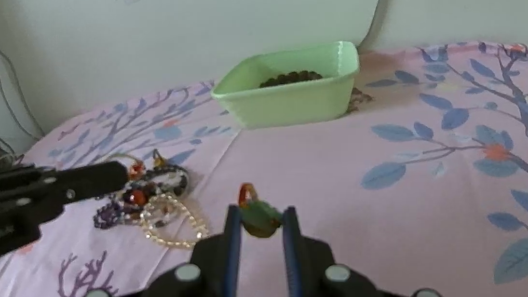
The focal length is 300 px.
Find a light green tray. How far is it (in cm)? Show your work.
Pixel: (320, 100)
Edge pixels: (216, 99), (354, 77)
Size in pixels = sqrt((354 - 216)^2 + (99 - 77)^2) = 140 px
True size ≈ 15.2 cm
Distance from the camera = focal length * true size / size in pixels = 300 * 15.2 / 140 = 32.6 cm
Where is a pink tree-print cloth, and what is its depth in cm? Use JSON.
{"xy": [473, 178], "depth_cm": 19.1}
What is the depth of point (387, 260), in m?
0.167
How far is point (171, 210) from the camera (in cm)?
26.7
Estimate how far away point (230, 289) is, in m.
0.074
